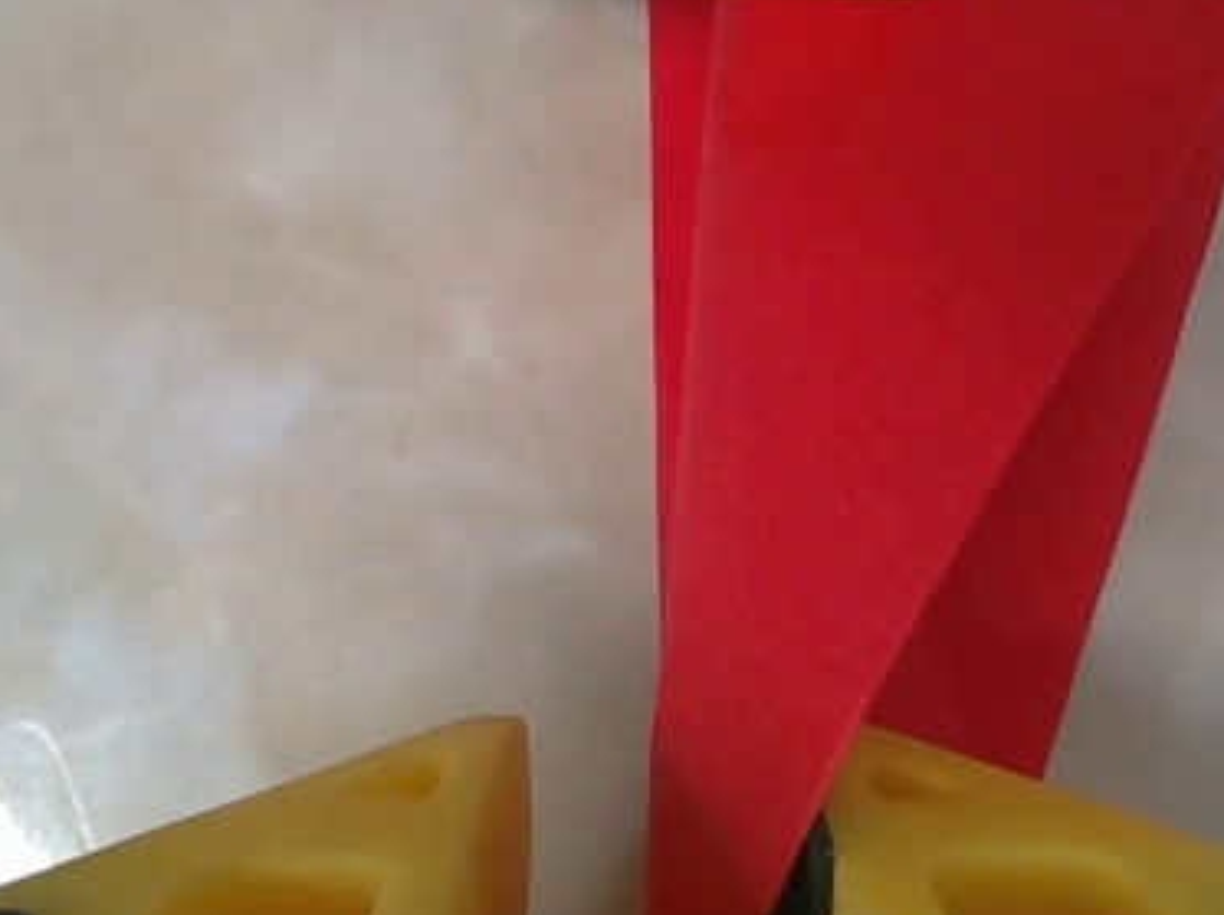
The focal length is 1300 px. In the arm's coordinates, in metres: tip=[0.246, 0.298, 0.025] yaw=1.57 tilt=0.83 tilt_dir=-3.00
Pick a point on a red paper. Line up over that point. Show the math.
Red paper: pixel (917, 309)
Spot straight below the gripper: (659, 780)
Offset right in the image ≈ 0.020 m
Offset up in the image ≈ 0.030 m
Image right, in the arm's axes = (cos(yaw), sin(yaw)) = (cos(1.57), sin(1.57)) = (0.001, 1.000)
Image up, in the arm's axes = (-sin(yaw), cos(yaw)) = (-1.000, 0.001)
Move = offset right × image right + offset up × image up = 0.020 × (0.001, 1.000) + 0.030 × (-1.000, 0.001) = (-0.030, 0.020) m
New position = tip + move = (0.246, 0.298) + (-0.030, 0.020) = (0.216, 0.318) m
Length of the move = √((-0.030)² + 0.020²) = 0.036 m
Lined up to begin with (within 0.02 m)? 0.036 ≥ 0.02, so no
